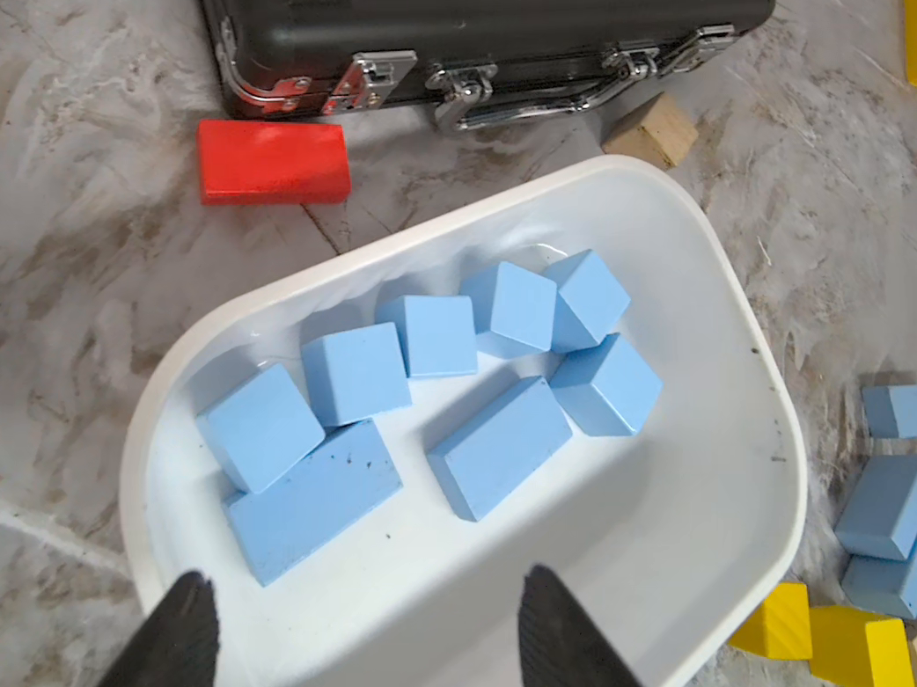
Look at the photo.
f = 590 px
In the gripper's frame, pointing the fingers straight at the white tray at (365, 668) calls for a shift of 0.2 centimeters to the left and 13.7 centimeters down.
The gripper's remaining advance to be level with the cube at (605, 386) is 14.1 centimeters.
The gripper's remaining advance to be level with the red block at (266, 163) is 16.4 centimeters.
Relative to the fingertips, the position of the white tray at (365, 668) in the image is lower.
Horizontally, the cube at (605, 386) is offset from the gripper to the right.
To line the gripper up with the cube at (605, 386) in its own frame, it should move 10.1 centimeters to the right and 7.3 centimeters down.
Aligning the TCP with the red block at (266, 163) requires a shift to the left.
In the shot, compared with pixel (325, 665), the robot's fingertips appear higher.
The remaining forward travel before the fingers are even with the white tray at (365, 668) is 6.8 centimeters.
